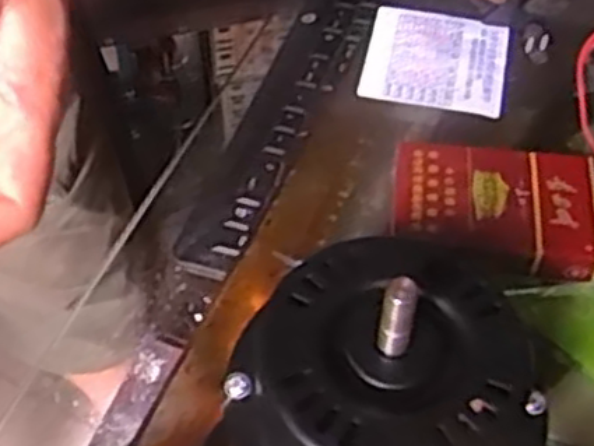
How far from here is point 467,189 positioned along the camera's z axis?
403 millimetres

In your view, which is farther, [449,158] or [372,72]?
[372,72]

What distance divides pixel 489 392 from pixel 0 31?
0.201m

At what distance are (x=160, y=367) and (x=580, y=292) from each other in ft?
0.772

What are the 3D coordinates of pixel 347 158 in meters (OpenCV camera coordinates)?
(0.025, -0.032, 0.453)

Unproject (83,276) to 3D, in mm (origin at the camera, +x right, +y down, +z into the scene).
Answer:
(-167, 41, 721)

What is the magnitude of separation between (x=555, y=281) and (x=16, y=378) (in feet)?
3.455

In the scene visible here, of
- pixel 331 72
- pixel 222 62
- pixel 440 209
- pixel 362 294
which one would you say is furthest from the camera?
pixel 222 62

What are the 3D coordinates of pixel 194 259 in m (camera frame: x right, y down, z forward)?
(-0.060, 0.021, 0.543)

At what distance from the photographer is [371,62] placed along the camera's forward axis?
1.575ft

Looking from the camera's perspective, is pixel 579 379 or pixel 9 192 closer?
pixel 9 192

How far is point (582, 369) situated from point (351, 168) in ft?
0.456

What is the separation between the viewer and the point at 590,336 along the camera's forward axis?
40.0 cm

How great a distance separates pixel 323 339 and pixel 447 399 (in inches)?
1.71

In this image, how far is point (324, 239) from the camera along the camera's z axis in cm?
43.2

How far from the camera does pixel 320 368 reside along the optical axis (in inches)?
11.68

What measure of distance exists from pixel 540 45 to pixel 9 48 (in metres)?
0.283

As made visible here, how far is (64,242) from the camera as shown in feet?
2.255

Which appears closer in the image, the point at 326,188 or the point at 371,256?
the point at 371,256

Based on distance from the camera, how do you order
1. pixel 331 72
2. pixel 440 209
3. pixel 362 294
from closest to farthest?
pixel 362 294 < pixel 440 209 < pixel 331 72

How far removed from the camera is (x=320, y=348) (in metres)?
0.301

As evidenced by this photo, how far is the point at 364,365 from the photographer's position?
299 millimetres

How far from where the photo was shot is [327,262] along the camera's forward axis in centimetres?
31.9
